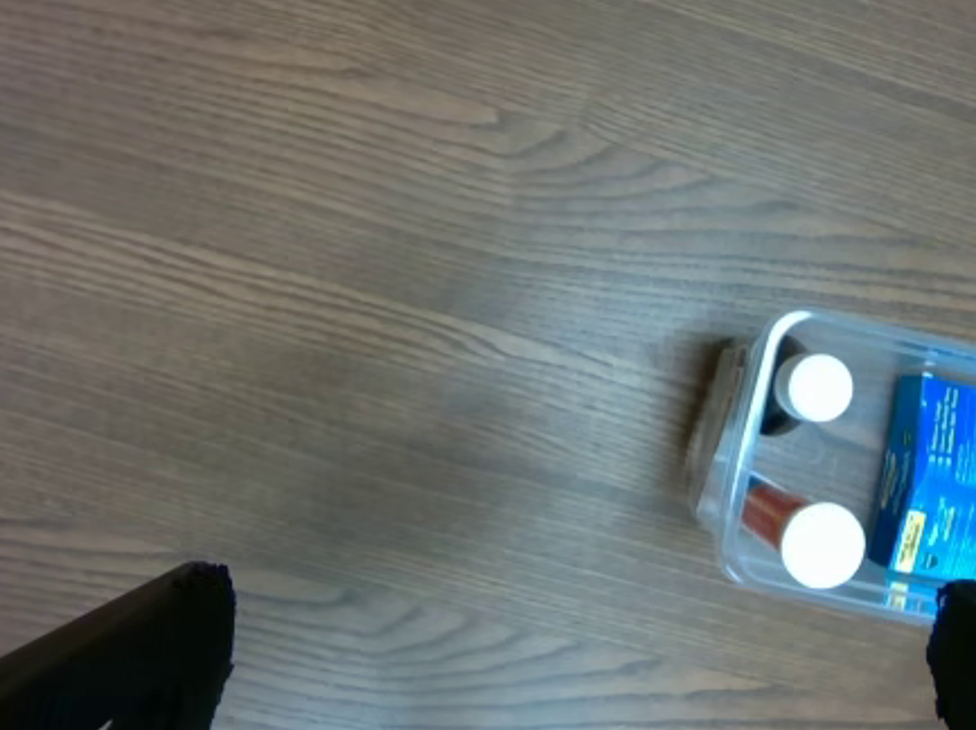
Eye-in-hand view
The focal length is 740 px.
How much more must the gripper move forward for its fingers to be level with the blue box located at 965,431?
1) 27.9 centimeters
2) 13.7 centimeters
1
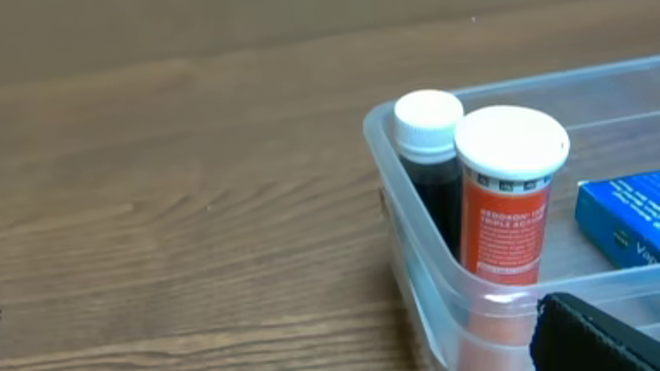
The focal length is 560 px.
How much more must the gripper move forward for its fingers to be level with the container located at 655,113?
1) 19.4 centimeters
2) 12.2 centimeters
1
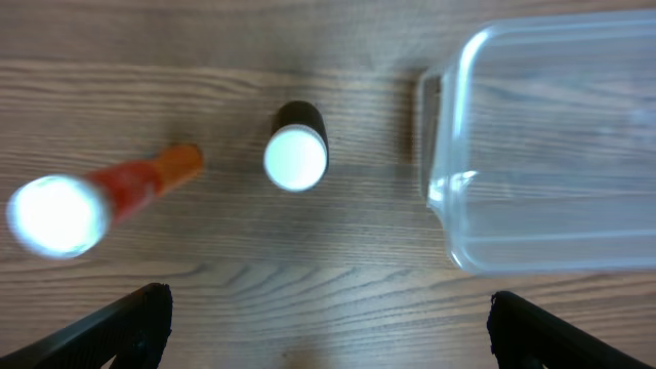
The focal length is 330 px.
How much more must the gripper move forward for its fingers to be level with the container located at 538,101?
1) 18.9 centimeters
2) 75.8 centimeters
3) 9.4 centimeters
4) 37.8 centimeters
1
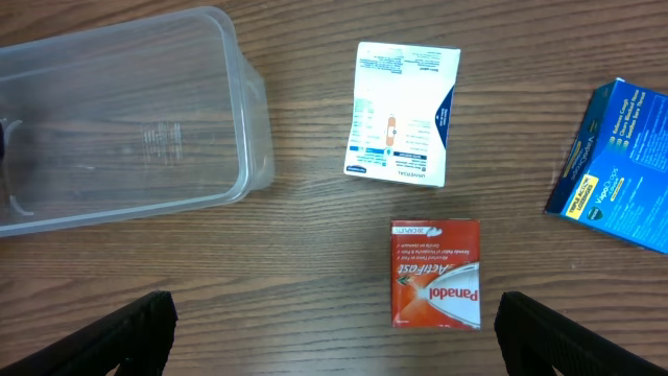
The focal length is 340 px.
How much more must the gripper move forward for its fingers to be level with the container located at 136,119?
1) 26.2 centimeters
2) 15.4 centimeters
1
